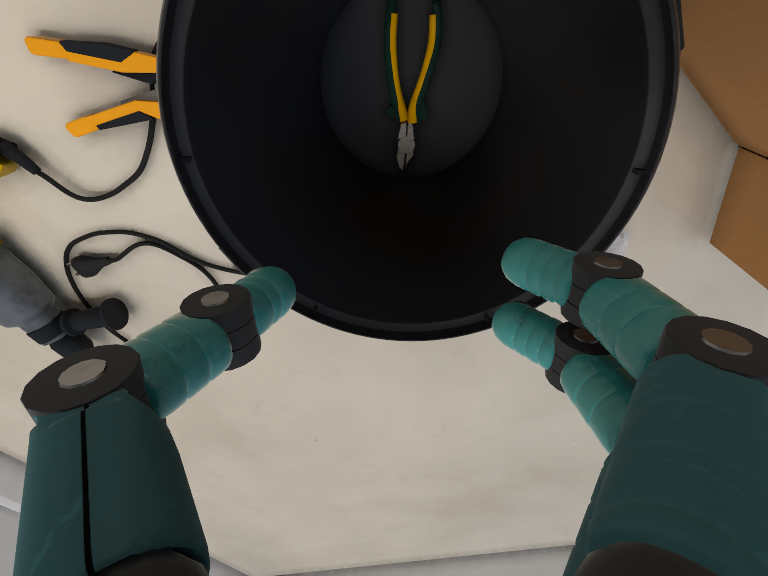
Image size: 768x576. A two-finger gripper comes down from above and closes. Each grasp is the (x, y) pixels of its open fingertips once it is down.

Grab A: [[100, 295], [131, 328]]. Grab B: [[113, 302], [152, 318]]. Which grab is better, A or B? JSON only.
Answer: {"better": "A", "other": "finger_hits_object"}

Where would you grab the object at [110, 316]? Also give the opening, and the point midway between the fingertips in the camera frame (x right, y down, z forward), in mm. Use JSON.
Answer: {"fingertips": [[96, 303], [135, 319]], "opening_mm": 63, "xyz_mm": [-456, 40, 634]}

